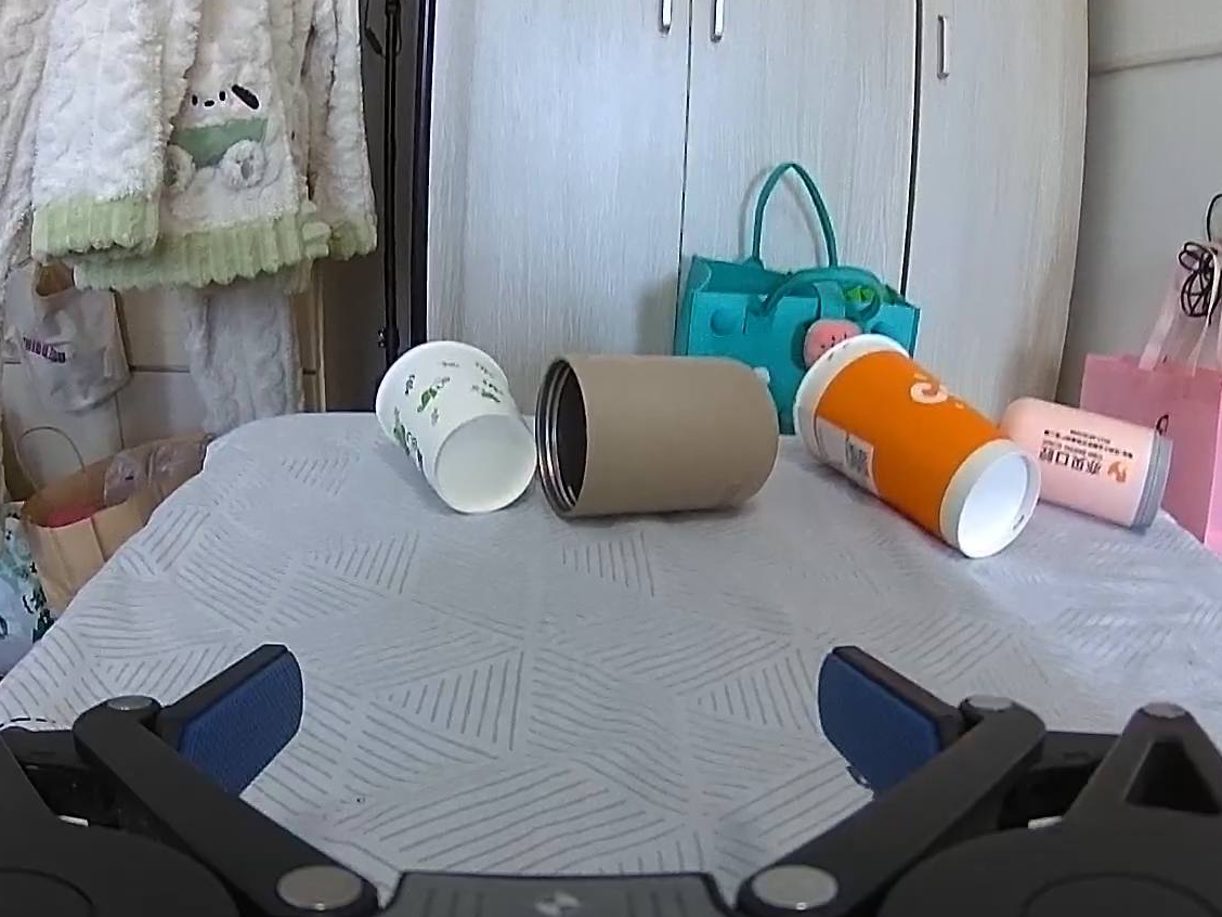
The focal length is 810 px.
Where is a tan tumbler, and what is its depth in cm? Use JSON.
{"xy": [655, 435], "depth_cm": 35.7}
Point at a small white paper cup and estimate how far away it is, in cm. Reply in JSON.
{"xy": [457, 442], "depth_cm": 37.0}
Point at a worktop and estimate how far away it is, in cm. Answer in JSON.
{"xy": [650, 662], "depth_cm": 27.4}
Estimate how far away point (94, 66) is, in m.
0.536
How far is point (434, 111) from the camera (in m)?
0.974
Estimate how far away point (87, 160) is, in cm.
55.5
